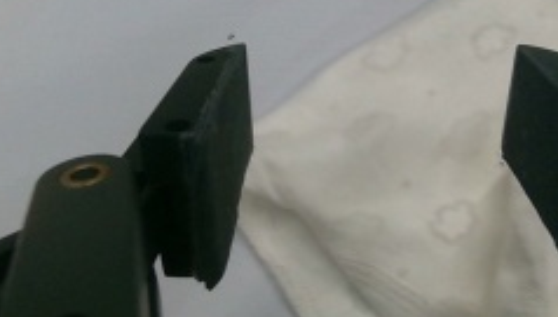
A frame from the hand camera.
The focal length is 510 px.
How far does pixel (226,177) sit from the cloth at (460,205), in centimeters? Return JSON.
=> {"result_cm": 11.1}
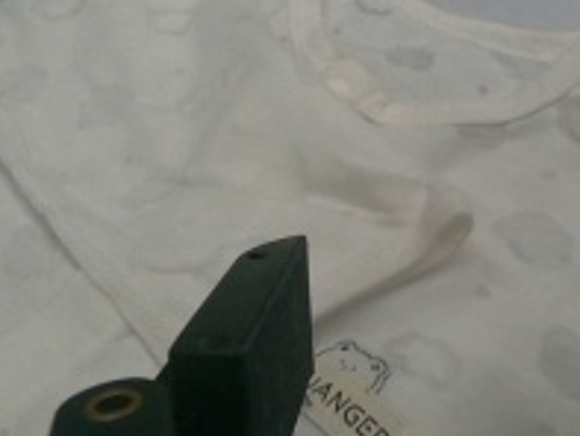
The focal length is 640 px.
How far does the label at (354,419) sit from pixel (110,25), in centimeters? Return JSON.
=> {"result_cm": 15.5}
